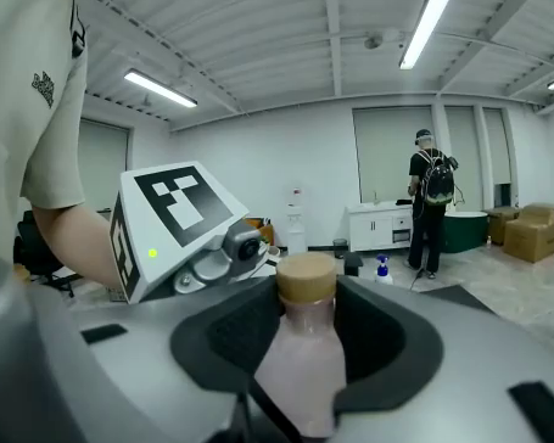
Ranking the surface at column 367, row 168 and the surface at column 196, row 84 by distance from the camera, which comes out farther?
The surface at column 367, row 168 is more distant.
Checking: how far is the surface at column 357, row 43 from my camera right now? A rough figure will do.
The camera is 150 centimetres from the surface at column 357, row 43.
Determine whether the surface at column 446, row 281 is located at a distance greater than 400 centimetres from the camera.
nope
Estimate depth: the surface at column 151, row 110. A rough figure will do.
Around 320 centimetres.
